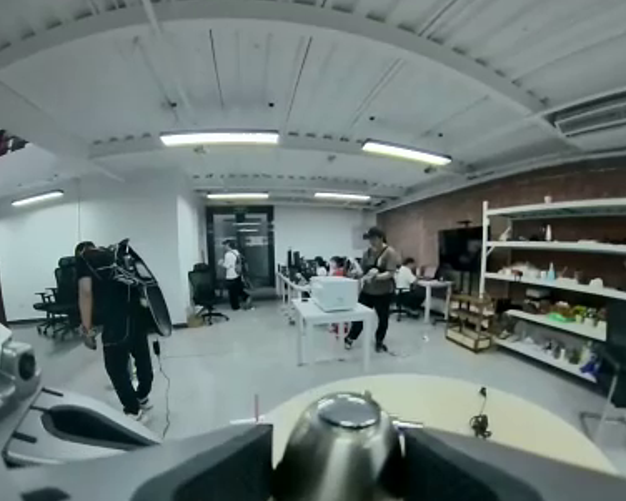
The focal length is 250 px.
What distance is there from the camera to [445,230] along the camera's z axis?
4.022 metres

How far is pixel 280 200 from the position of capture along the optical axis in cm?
563.6

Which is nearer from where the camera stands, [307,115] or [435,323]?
[307,115]

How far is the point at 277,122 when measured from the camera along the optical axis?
2.992 metres

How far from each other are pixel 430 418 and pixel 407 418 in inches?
2.84

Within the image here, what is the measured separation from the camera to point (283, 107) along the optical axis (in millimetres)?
2672

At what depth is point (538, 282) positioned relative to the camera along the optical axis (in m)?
2.141

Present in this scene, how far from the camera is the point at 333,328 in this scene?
377.7 cm

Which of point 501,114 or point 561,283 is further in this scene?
point 501,114

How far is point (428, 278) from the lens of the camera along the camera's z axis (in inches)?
171.89

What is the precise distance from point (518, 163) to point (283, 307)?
4974mm

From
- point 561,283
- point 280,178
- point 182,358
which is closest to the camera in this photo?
point 561,283

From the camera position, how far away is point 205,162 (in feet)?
13.450

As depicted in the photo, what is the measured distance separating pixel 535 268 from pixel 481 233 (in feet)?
3.252

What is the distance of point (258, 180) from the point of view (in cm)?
500.9

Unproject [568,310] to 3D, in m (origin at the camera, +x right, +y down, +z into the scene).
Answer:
(2.747, 0.511, 1.876)

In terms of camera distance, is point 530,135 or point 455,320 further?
point 455,320

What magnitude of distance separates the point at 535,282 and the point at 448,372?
1.437 metres

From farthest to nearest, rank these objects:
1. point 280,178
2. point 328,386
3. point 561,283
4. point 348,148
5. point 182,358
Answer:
point 280,178 > point 348,148 > point 182,358 > point 561,283 > point 328,386

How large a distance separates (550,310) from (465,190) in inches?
100.32

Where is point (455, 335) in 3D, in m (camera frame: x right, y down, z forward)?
(1.961, 1.117, 2.984)

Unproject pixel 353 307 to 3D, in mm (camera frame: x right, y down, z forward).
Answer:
(334, 462, 2005)

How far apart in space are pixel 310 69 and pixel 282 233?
3830 mm
